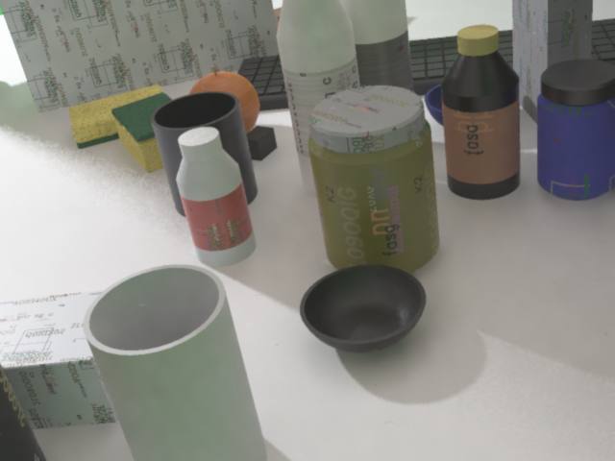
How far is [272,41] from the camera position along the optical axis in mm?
961

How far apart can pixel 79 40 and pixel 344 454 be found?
652 millimetres

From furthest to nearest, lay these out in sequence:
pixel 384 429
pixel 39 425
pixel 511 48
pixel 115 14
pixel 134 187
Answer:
pixel 115 14 → pixel 511 48 → pixel 134 187 → pixel 39 425 → pixel 384 429

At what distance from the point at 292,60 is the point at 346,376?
255mm

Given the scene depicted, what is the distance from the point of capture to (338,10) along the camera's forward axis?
1.994ft

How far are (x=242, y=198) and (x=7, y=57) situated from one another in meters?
0.72

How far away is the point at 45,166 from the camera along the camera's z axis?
823mm

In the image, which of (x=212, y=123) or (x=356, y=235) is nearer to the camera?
(x=356, y=235)

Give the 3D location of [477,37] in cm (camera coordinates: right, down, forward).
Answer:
(12.4, -14.1, 58.6)

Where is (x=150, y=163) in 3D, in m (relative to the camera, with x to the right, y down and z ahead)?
(-0.150, -0.064, 0.768)

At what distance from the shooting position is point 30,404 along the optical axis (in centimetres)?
48.5

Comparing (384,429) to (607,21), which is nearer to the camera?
(384,429)

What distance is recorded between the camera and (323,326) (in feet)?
1.73

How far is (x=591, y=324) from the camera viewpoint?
0.50 meters

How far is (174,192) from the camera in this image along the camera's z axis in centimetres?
68.4

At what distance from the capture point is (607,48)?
2.673 ft

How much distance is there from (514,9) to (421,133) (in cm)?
27.3
